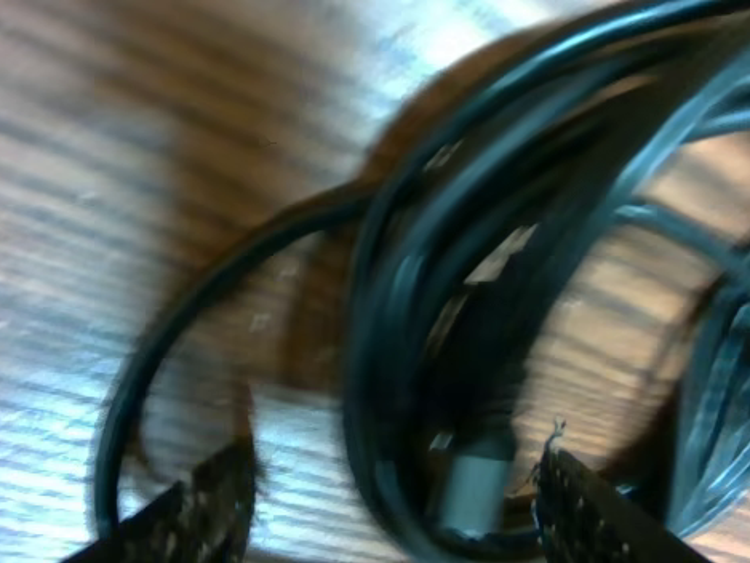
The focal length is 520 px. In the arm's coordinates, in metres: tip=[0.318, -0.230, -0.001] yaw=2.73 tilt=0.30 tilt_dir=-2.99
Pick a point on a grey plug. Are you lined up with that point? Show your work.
Grey plug: at (467, 479)
Spot straight below the gripper: (397, 472)
Offset right in the picture ≈ 0.010 m
Offset up in the picture ≈ 0.001 m
Picture right, in the arm's axes = (cos(yaw), sin(yaw)) = (cos(2.73), sin(2.73)) = (-0.916, 0.400)
Picture up, in the arm's axes = (-sin(yaw), cos(yaw)) = (-0.400, -0.916)
Move = offset right · picture right + offset up · picture up = 0.010 · (-0.916, 0.400) + 0.001 · (-0.400, -0.916) = (-0.010, 0.003) m
New position = tip + move = (0.318, -0.230) + (-0.010, 0.003) = (0.308, -0.227) m
Length of the move = √((-0.010)² + 0.003²) = 0.010 m
Lined up (within 0.02 m)? 0.010 < 0.02, so yes
